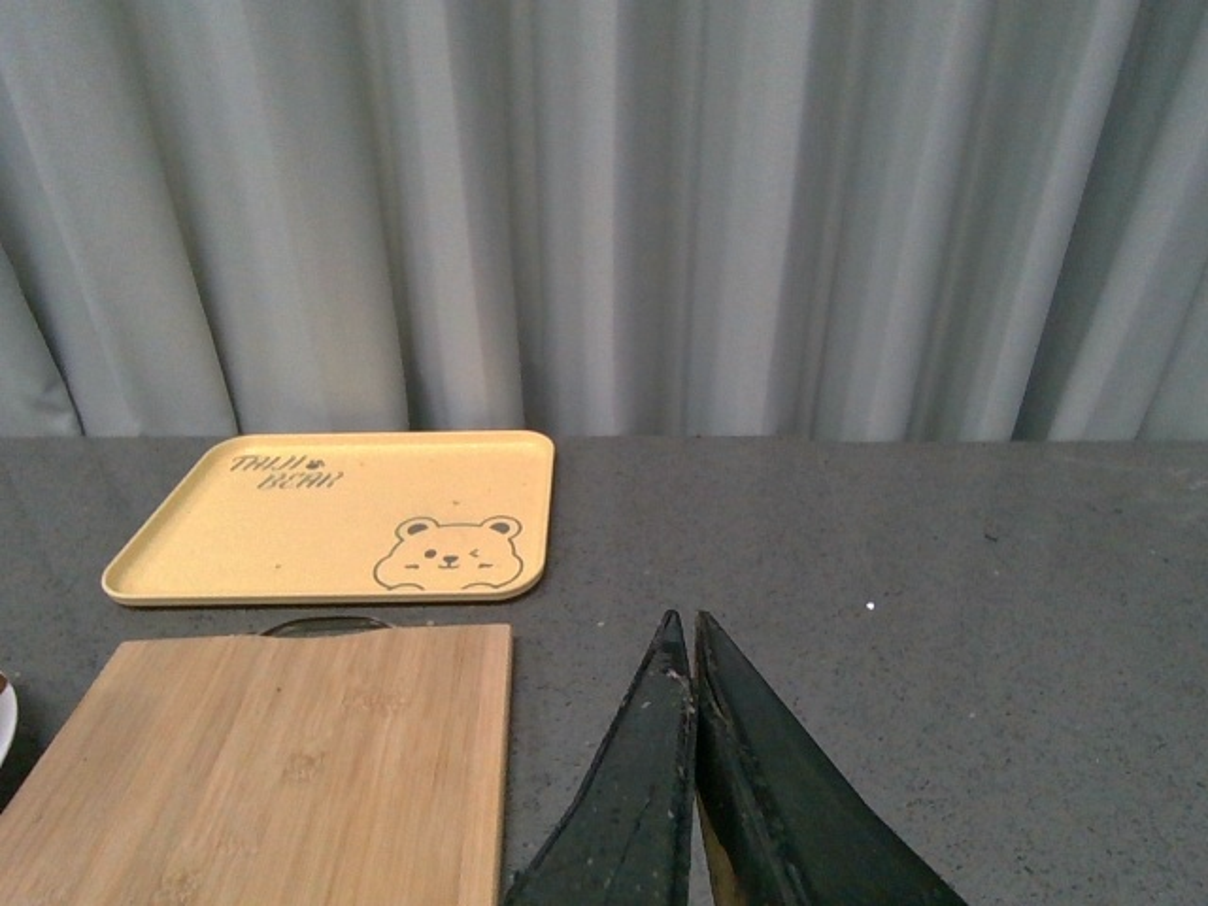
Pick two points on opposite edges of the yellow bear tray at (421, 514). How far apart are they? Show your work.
Actual size ≈ 31.7 cm
Edge pixels: (148, 522), (549, 515)
Size in pixels = √((549 - 148)² + (522 - 515)²) = 401 px
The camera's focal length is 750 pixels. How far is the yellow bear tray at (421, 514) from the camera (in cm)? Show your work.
Distance = focal length · actual size / size in pixels = 750 · 31.7 / 401 = 59.3 cm
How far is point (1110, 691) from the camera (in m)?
0.438
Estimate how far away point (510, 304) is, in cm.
67.8
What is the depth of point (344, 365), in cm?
67.7
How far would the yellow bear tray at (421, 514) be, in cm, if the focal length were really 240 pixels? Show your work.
Distance = focal length · actual size / size in pixels = 240 · 31.7 / 401 = 19.0 cm
